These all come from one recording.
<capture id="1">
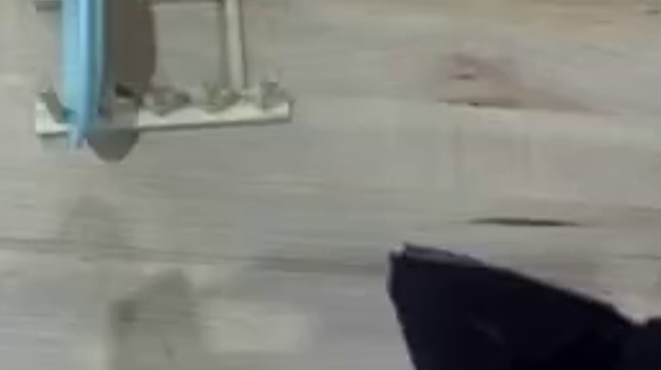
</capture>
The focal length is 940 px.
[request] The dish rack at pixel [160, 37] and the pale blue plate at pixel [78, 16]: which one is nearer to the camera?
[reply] the pale blue plate
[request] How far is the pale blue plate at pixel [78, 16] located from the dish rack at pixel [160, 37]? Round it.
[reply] 5 inches
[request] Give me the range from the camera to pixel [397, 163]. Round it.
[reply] 19 inches
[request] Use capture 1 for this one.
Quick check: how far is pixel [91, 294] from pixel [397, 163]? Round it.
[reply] 7 inches
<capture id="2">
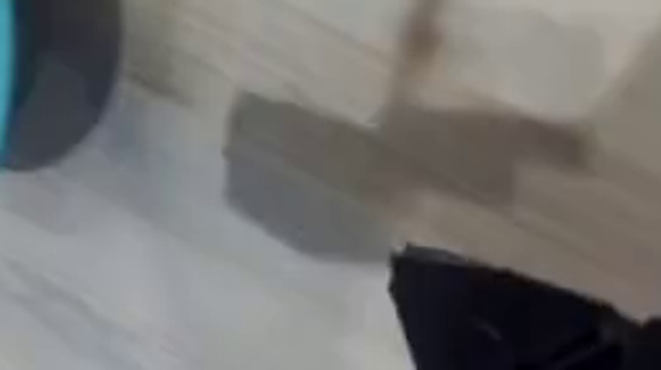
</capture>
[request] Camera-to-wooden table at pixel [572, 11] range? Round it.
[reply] 10 inches
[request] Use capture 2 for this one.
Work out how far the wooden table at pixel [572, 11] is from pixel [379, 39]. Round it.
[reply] 2 inches
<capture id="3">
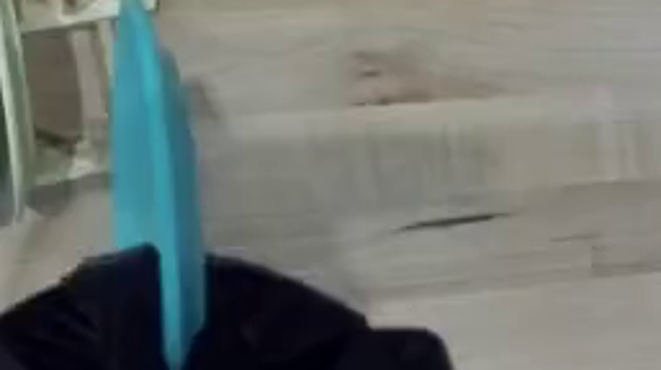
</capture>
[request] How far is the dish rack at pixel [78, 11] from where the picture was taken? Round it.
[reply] 16 inches
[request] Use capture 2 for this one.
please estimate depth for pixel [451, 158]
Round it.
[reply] 11 inches
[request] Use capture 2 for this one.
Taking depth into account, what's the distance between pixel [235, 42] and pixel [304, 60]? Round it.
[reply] 1 inch
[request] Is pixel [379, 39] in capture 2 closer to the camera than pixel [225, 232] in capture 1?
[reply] yes
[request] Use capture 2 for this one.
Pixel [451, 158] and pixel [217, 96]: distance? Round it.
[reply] 3 inches
